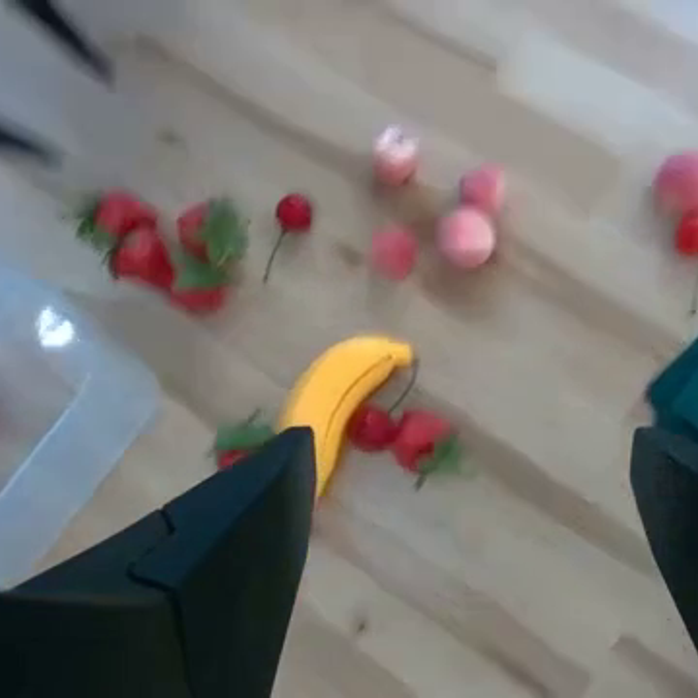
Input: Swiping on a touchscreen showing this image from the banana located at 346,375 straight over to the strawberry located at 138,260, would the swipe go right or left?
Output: left
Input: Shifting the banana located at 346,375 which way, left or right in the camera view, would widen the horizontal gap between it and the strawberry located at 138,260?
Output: right
